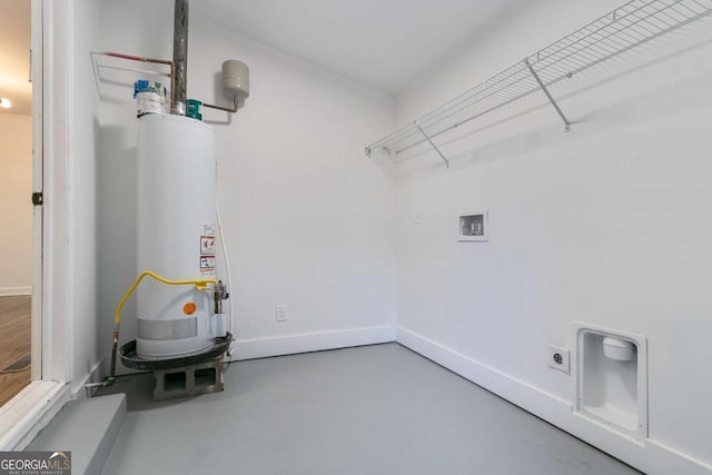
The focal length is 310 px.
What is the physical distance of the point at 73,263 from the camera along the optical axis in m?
1.46

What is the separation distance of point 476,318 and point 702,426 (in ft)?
3.29

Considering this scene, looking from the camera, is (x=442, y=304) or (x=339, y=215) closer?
(x=442, y=304)

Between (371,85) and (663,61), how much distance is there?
6.62ft

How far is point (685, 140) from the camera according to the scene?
1081 millimetres

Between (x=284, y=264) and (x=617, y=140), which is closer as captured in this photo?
(x=617, y=140)

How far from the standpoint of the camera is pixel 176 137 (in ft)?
5.65

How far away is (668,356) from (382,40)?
229 cm

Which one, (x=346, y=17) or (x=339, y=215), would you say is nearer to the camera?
(x=346, y=17)

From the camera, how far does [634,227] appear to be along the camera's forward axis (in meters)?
1.21

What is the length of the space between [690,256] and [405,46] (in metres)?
1.98

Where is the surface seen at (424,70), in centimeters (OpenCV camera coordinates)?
(53, -130, 243)

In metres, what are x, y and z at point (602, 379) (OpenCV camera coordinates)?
(1.09, 0.63, 1.38)

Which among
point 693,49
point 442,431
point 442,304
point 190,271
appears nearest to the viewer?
point 693,49

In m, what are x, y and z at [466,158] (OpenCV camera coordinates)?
(0.72, -0.51, 2.04)

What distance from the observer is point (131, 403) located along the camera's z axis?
166 cm

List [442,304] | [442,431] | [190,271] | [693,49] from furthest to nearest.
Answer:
1. [442,304]
2. [190,271]
3. [442,431]
4. [693,49]

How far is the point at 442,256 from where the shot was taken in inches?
88.7

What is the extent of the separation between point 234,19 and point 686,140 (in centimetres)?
264

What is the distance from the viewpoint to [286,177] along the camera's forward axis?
8.25 feet

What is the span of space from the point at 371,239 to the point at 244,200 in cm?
111

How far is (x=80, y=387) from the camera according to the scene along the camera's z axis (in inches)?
59.6

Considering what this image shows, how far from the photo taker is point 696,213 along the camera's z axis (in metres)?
1.05
